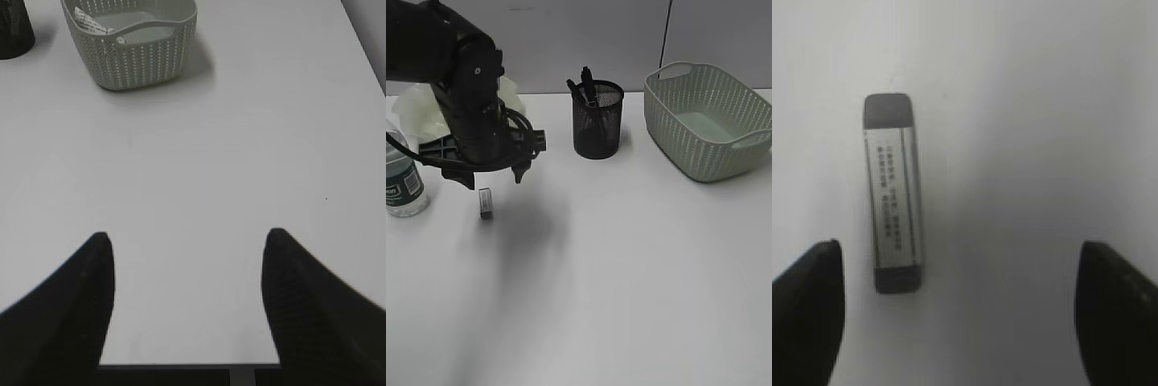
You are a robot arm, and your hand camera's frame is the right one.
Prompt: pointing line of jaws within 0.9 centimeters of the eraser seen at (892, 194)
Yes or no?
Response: No.

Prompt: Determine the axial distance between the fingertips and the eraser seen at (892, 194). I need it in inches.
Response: 2.0 inches.

